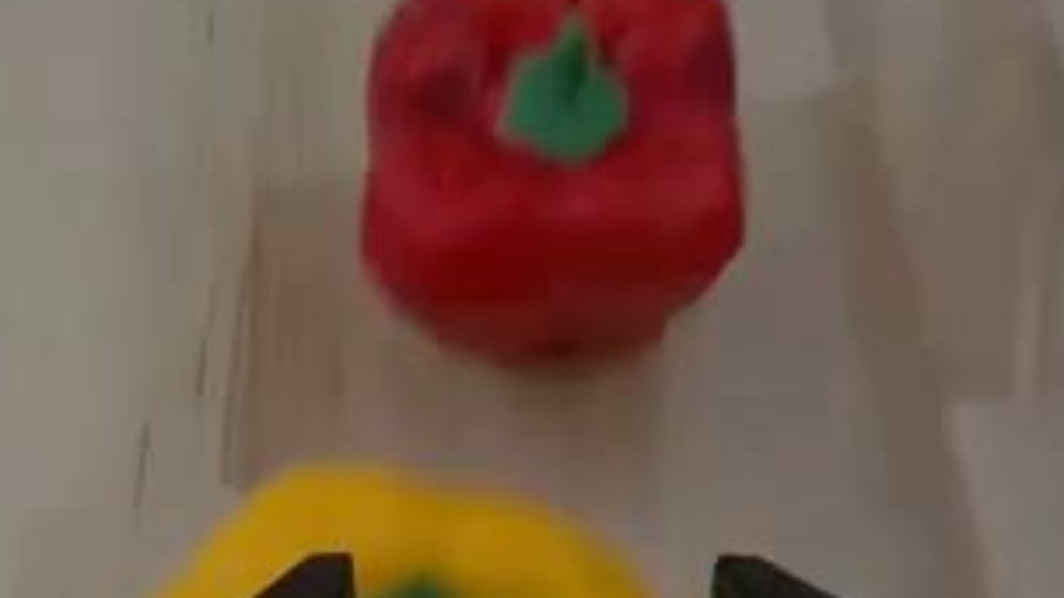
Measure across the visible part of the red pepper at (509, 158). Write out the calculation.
Physical size ≈ 5.6 cm
Edge pixels: (374, 162), (741, 153)
Size in pixels = sqrt((741 - 374)^2 + (162 - 153)^2) = 367 px
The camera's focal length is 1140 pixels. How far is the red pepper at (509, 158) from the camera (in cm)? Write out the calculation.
Depth = focal length * physical size / size in pixels = 1140 * 5.6 / 367 = 17.4 cm
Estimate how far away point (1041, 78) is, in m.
0.26
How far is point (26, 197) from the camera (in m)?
0.26
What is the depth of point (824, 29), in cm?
26.6
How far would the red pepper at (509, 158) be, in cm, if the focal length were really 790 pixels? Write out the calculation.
Depth = focal length * physical size / size in pixels = 790 * 5.6 / 367 = 12.1 cm
